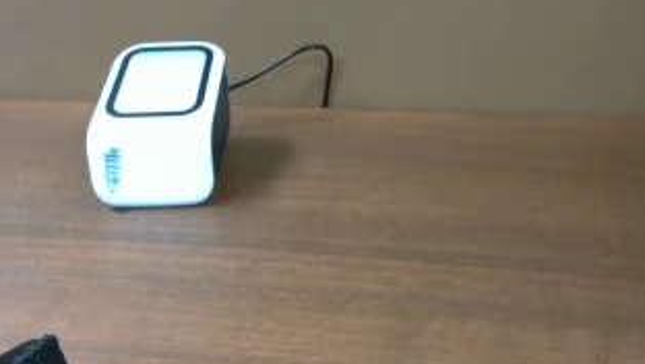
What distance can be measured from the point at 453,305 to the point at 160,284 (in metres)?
0.179

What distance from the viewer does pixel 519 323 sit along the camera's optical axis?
371 millimetres

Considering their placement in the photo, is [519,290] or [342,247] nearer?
[519,290]

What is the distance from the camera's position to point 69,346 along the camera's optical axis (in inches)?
15.20

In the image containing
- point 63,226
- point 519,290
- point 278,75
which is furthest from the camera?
point 278,75

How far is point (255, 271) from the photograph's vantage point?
1.417 feet

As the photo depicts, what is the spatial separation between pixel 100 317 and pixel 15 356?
33.1 centimetres

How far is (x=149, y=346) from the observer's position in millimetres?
380

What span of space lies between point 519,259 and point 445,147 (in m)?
0.159

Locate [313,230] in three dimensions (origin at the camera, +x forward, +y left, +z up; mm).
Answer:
(466, 5, -32)

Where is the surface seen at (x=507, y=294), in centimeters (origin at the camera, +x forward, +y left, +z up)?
(39.2, -11.0, -6.6)

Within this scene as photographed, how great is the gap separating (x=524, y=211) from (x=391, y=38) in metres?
0.217

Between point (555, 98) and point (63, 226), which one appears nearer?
point (63, 226)

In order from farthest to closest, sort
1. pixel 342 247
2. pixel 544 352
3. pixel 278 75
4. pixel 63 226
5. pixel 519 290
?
pixel 278 75 → pixel 63 226 → pixel 342 247 → pixel 519 290 → pixel 544 352

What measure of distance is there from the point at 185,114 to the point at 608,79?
1.208 feet

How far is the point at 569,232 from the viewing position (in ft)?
1.446

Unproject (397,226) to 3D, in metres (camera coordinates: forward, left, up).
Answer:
(0.464, -0.053, -0.030)

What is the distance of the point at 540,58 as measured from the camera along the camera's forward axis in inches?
22.87

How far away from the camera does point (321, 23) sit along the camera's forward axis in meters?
0.608

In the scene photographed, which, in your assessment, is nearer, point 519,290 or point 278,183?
point 519,290

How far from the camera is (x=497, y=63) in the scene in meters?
0.592

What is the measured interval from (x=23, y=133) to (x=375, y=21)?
0.336 metres

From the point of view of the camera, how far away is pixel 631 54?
1.841ft
